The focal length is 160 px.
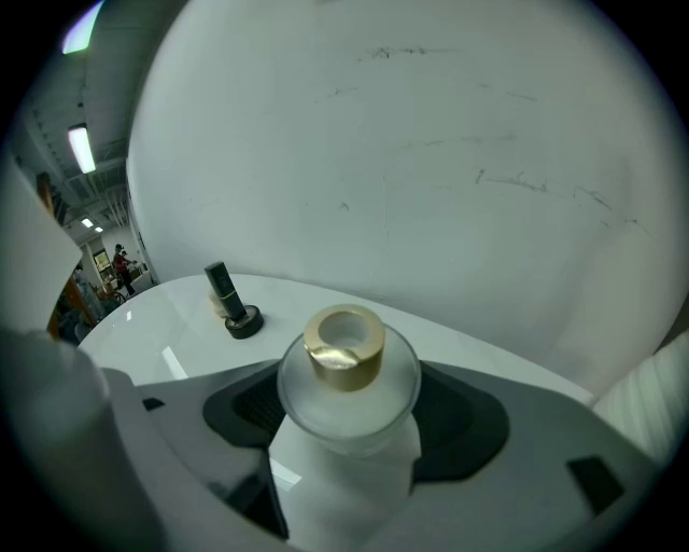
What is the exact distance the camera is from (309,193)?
0.211m

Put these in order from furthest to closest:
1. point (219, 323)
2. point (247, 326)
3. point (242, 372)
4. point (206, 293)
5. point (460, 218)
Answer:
point (206, 293)
point (219, 323)
point (247, 326)
point (460, 218)
point (242, 372)

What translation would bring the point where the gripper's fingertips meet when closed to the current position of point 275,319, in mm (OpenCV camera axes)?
(-90, 3, 99)

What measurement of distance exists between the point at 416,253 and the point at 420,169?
0.099m

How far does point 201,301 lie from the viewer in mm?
262

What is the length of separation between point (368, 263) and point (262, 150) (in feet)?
0.812

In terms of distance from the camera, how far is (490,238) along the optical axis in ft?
0.487

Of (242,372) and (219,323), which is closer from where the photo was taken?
(242,372)

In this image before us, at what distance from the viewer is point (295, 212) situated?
0.235m

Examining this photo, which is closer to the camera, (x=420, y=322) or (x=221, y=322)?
(x=420, y=322)

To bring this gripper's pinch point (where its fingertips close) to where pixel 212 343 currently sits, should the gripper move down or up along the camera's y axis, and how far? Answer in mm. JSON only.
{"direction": "down", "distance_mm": 34}

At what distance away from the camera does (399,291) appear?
0.744ft

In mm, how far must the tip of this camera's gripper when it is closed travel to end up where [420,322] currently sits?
120

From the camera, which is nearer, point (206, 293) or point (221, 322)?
point (221, 322)

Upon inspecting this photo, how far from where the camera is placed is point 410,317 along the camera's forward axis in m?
0.189

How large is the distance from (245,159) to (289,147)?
0.102 m

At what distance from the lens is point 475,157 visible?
0.387 feet

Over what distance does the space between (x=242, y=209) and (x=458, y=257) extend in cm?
37.3

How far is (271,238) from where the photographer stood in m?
0.280

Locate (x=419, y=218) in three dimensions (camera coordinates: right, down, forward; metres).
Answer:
(0.085, -0.070, 0.173)

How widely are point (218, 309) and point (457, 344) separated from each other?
31.7 cm

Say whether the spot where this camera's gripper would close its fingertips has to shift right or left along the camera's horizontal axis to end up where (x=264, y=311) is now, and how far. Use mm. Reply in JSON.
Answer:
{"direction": "left", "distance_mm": 115}

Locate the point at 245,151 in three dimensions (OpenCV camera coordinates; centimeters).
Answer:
(-17.3, -21.8, 21.1)

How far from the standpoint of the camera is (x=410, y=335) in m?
0.167

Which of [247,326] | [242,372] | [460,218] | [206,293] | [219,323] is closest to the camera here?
[242,372]

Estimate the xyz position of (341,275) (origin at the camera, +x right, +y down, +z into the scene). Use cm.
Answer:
(-0.7, -0.4, 25.3)

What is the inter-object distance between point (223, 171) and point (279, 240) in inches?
8.00
